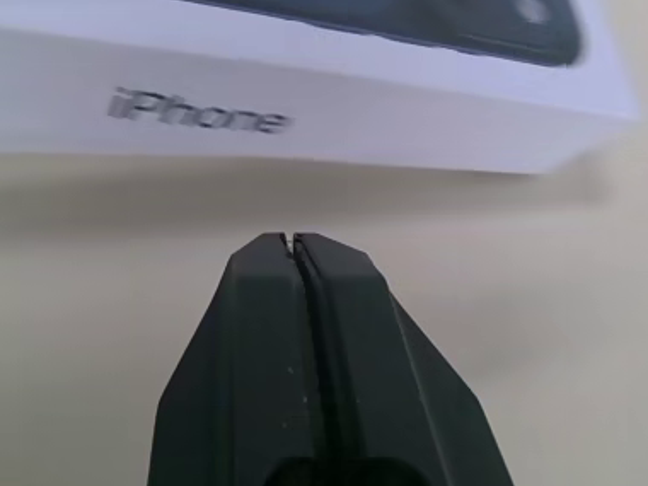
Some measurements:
**Question:** At what distance from the camera does the lettered side wall near x=190, y=92 appear?
**Answer:** 9.5 cm

**Question:** Looking at this photo, what's the depth of the spot at x=277, y=324?
**Answer:** 7.0 cm

**Question:** Give the depth of the spot at x=350, y=70 relative to the camera.
**Answer:** 10.3 cm

**Question:** Any idea how far the spot at x=606, y=48 is from the lettered side wall near x=190, y=92?
**Answer:** 9.5 cm

**Question:** What's the camera's distance to the spot at x=225, y=12?
**Answer:** 9.4 cm

**Question:** what depth is the spot at x=568, y=195 at
**Answer:** 15.6 cm

